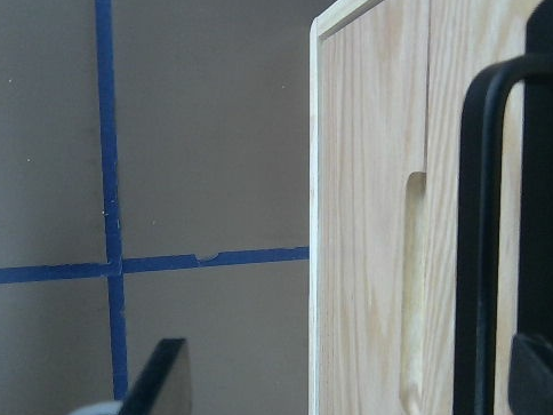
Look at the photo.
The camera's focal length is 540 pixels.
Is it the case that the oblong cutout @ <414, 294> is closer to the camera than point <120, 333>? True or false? True.
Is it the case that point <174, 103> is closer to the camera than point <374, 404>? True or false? False.
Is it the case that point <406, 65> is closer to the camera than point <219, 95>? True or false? True.
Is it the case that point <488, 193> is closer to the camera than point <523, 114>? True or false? True.
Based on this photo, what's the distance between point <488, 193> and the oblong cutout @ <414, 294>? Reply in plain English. I'd say 12.2 centimetres.
